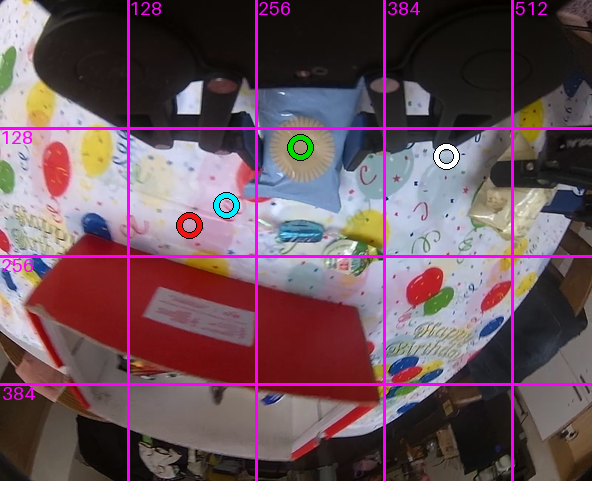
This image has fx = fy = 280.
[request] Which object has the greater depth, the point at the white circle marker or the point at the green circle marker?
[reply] The point at the white circle marker
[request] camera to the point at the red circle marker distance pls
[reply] 0.210 metres
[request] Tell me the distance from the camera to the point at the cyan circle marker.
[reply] 0.204 metres
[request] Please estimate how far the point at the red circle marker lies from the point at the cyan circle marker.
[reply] 0.036 metres
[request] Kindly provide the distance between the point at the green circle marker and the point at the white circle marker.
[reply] 0.132 metres
